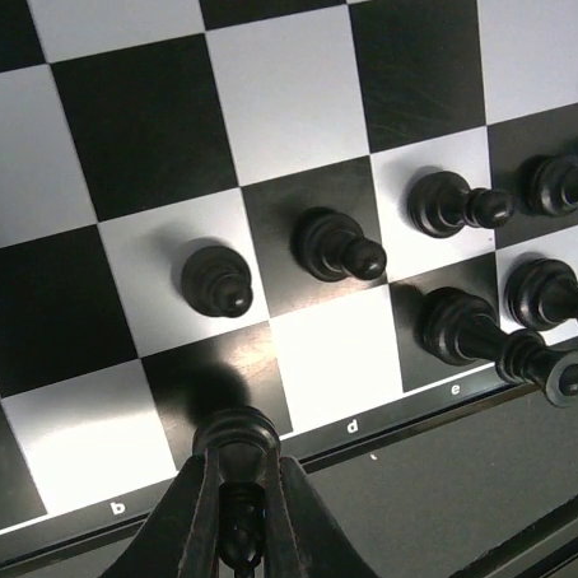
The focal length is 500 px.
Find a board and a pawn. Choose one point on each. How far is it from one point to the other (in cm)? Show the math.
Board: at (102, 139), depth ≈ 10.1 cm
Pawn: at (444, 204), depth ≈ 11.3 cm
Difference in the image plane ≈ 7.5 cm
Depth difference = 11.3 − 10.1 = 1.2 cm
Distance = √(difference in the image plane² + depth difference²) = √(7.5² + 1.2²) = 7.6 cm
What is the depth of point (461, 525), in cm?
17.4
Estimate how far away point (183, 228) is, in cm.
10.9
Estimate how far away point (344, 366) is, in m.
0.127
